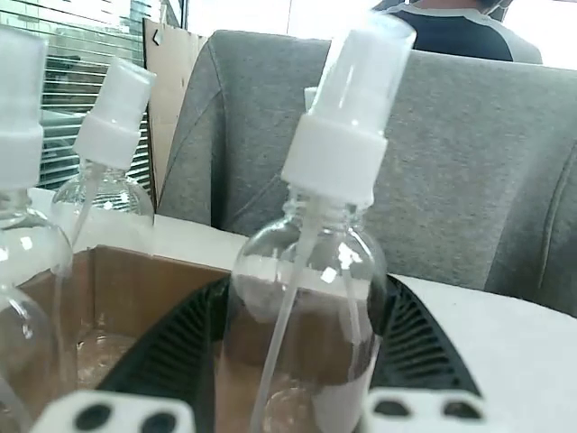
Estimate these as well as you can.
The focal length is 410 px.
The depth at pixel x=93, y=158 is one hundred sixty-one millimetres.
From the lens, pixel x=222, y=250 is about three hundred sixty-nine millimetres away.
The estimated depth of pixel x=557, y=38 from the camera is two thousand one millimetres.
